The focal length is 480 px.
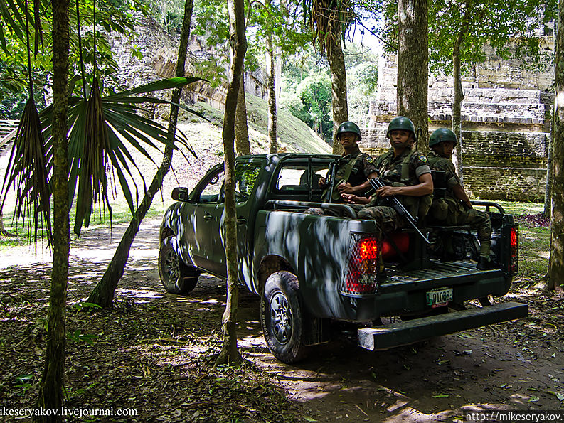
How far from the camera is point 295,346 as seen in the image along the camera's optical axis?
13.0 ft

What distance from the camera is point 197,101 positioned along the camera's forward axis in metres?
30.8

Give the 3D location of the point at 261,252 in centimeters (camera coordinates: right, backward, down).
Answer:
(-19, -452, 39)

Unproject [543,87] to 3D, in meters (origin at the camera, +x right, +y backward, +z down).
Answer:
(12.24, -22.31, -5.80)

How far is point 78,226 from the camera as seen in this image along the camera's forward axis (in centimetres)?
364

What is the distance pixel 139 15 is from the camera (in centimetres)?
3134

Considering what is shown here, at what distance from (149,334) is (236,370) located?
4.32 feet

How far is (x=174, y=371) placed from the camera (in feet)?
12.9

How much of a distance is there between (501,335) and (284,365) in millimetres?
2420

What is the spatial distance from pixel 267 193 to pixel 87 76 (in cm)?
192

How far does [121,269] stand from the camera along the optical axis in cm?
559

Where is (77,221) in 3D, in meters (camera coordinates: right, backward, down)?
(-1.52, -3.62, 0.07)

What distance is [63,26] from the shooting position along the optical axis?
9.63 feet

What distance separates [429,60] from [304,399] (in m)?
14.3

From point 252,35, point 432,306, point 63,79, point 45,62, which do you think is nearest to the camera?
point 63,79

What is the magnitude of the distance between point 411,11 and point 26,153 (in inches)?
214

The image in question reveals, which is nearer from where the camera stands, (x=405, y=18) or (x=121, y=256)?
(x=121, y=256)

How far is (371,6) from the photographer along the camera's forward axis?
1231cm

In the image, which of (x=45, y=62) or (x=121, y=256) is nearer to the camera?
(x=121, y=256)

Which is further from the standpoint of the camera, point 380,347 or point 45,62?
point 45,62

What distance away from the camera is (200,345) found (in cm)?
451

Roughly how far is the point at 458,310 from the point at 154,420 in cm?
263

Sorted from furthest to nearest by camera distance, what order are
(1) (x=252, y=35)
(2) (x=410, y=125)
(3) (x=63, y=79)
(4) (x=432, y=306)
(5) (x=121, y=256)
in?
(1) (x=252, y=35)
(5) (x=121, y=256)
(2) (x=410, y=125)
(4) (x=432, y=306)
(3) (x=63, y=79)
